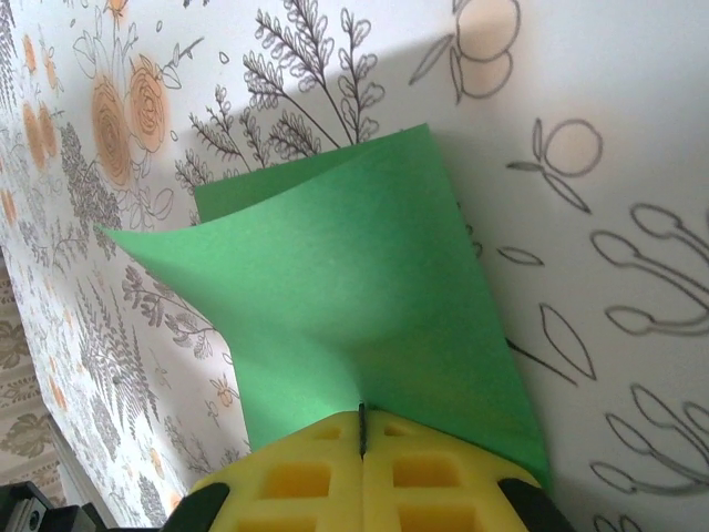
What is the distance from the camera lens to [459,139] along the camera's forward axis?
6.4cm

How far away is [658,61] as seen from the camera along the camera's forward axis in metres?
0.046

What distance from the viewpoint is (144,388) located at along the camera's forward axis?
21.5 centimetres

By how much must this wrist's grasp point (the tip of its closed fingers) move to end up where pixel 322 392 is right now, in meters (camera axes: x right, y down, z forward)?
(-0.009, -0.006, 0.007)

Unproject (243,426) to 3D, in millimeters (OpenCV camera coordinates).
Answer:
(-38, 53, 142)

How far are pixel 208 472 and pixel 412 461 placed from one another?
13.7cm

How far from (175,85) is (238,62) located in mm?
35

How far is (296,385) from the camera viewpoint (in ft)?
0.350

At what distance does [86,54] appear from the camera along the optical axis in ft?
0.554

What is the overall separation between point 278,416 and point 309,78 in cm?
8.6

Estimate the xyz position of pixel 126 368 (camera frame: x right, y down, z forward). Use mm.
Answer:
(-125, 56, 232)

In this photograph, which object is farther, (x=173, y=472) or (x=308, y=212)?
(x=173, y=472)

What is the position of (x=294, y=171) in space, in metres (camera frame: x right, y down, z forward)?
(-0.013, -0.019, 0.089)

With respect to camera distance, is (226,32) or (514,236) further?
(226,32)

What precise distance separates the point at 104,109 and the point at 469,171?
163 mm

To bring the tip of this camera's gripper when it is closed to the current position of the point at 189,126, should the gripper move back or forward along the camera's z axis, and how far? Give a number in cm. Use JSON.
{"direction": "forward", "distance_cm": 2.9}

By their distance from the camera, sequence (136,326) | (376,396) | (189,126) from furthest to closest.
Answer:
(136,326) > (189,126) > (376,396)

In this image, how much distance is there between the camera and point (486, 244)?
0.213 ft

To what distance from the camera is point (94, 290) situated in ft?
0.799

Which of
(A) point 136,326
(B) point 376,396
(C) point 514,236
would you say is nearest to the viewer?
(C) point 514,236

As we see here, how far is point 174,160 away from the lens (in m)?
0.134

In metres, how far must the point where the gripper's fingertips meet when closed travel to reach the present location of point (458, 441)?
0.025

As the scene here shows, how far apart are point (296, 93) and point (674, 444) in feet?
0.276

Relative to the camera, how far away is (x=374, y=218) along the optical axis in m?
0.068

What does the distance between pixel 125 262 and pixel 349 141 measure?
0.496ft

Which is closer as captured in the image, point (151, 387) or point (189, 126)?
point (189, 126)

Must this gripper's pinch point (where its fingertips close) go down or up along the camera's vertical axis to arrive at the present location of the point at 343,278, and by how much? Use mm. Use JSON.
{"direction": "up", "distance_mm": 33}
